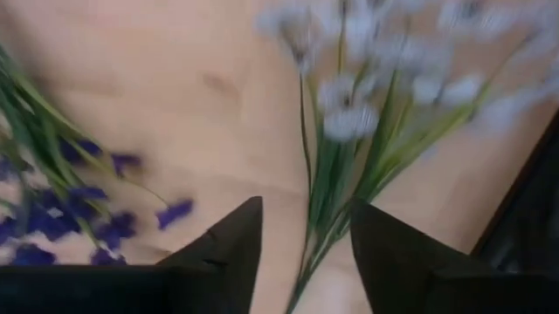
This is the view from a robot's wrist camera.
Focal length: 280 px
> By what amount is the point at 181,242 deeper than the point at 374,257?
(1) 107 mm
(2) 181 mm
2
> What's the as-the-crow-flies distance from the point at 541,128 to the point at 86,53?
(1) 1260 mm
(2) 507 mm
(3) 800 mm
(4) 322 mm
4
> Is the point at 323,262 located more distant from the camera compared to the point at 541,128?
(1) No
(2) Yes
2
> What depth does the camera see the point at 86,53 at?
(1) 126 mm
(2) 202 mm
2
> Find out if the point at 402,181 is farther than 500 mm from the camera
(1) Yes
(2) No
2
> Under 460 mm from the camera, the point at 351,143?
(1) Yes
(2) No
1
> dist the point at 374,257 to the point at 323,262?
(1) 406 mm
(2) 185 mm
(3) 38 mm
(4) 84 mm
2
